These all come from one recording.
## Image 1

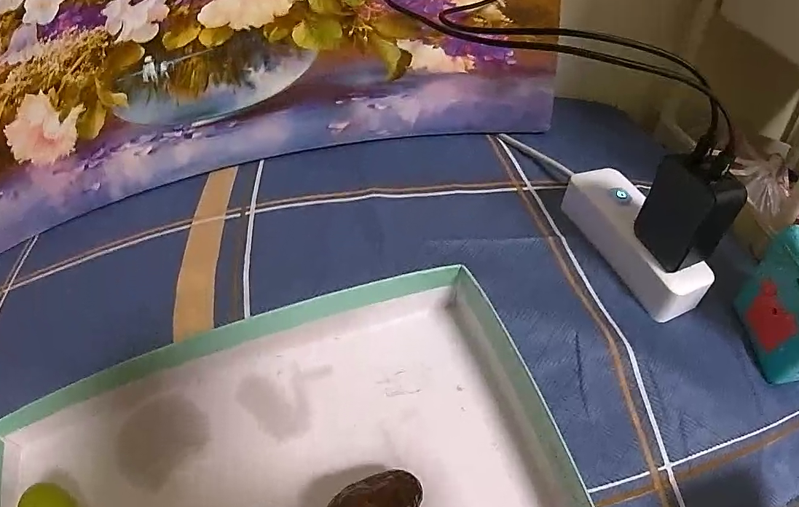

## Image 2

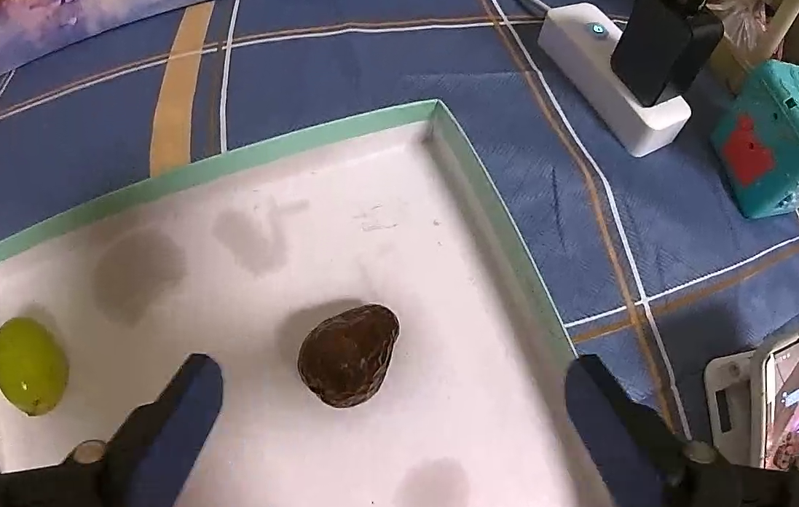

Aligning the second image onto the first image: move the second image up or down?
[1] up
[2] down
[2]
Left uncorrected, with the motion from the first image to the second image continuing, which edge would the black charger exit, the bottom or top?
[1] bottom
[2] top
[2]
